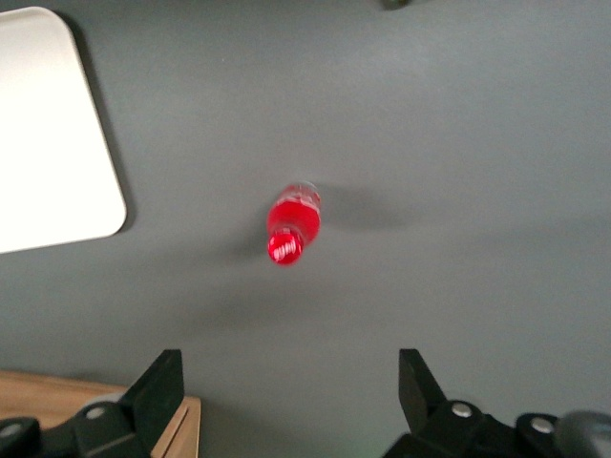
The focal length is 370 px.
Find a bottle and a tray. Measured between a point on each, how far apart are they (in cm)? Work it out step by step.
Bottle: pixel (291, 224), depth ≈ 29.4 cm
Tray: pixel (53, 133), depth ≈ 43.5 cm
Difference in the image plane ≈ 31.2 cm
Depth difference = 43.5 - 29.4 = 14.1 cm
Total distance = sqrt(difference in the image plane^2 + depth difference^2) = sqrt(31.2^2 + 14.1^2) = 34.2 cm
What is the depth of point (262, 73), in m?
0.42
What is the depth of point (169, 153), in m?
0.44
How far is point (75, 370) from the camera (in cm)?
52.5
